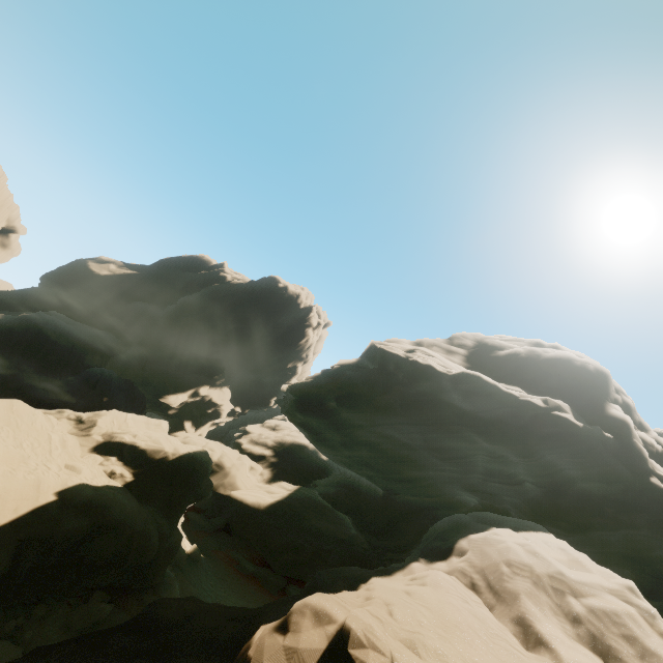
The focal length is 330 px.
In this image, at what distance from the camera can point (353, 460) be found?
22875 mm

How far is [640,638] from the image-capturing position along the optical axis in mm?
6902

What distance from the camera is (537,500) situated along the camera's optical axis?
20.7 m

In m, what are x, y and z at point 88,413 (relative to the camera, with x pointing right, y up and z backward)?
(-15.16, -5.14, -20.69)

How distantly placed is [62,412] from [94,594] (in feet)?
34.0

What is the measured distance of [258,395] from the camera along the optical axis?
5753 cm

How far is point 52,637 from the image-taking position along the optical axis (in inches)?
483

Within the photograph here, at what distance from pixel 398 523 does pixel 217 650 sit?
72.3ft

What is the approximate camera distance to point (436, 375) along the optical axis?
56.4 ft

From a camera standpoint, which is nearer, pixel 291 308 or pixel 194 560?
pixel 194 560

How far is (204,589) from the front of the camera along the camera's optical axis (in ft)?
71.1

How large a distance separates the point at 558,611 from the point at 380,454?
14.2 meters

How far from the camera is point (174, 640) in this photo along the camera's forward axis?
6.43 m

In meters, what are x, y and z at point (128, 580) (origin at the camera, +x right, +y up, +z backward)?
(-9.51, -11.70, -15.57)

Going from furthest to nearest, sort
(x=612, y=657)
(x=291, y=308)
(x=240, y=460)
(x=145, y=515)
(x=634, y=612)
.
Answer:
(x=291, y=308) > (x=240, y=460) > (x=145, y=515) > (x=634, y=612) > (x=612, y=657)

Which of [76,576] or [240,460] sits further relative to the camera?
[240,460]

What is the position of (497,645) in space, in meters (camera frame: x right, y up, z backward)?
(3.14, -5.95, -6.27)

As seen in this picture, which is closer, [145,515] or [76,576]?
[76,576]

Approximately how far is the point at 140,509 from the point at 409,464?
610 inches

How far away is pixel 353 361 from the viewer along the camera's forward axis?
22.2 metres

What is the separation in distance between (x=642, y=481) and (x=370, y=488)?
1690 centimetres

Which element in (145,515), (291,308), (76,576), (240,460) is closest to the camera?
(76,576)

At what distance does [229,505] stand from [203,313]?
25.6m
